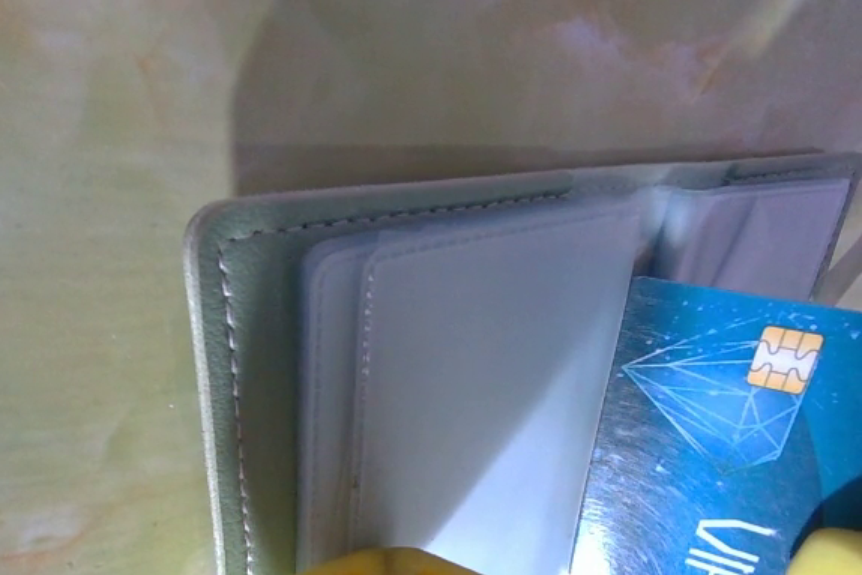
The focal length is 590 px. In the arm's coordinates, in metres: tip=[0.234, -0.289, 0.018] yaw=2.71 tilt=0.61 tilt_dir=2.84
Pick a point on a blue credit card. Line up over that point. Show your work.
Blue credit card: at (727, 455)
Spot straight below the gripper: (388, 542)
Gap right in the picture: about 0.061 m
Gap up in the picture: about 0.005 m
Picture right, in the arm's axes = (cos(yaw), sin(yaw)) = (cos(2.71), sin(2.71)) = (-0.908, 0.418)
Picture up, in the arm's axes = (-sin(yaw), cos(yaw)) = (-0.418, -0.908)
Move = gap right * picture right + gap up * picture up = 0.061 * (-0.908, 0.418) + 0.005 * (-0.418, -0.908) = (-0.057, 0.021) m
Target = tip + move = (0.234, -0.289) + (-0.057, 0.021) = (0.177, -0.268) m
Length of the move = sqrt((-0.057)^2 + 0.021^2) = 0.061 m
Lined up already (within 0.02 m)? 0.061 >= 0.02, so no
